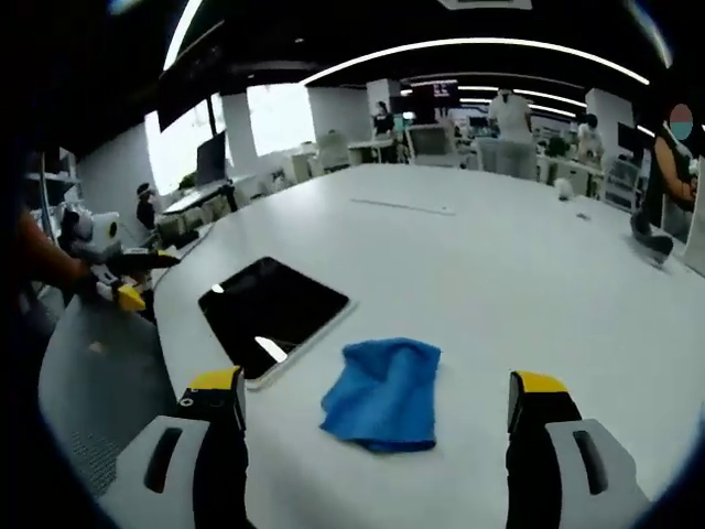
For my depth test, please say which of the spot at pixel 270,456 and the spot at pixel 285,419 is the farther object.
spot at pixel 285,419
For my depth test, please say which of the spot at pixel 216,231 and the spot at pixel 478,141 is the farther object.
spot at pixel 478,141
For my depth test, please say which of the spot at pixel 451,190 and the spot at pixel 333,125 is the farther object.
spot at pixel 333,125
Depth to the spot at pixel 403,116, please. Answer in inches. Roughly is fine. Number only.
136
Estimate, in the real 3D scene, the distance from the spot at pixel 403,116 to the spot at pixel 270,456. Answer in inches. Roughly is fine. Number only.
176
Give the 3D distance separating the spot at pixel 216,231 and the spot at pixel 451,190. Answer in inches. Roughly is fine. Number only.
30
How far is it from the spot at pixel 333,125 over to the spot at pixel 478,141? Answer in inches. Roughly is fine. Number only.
202
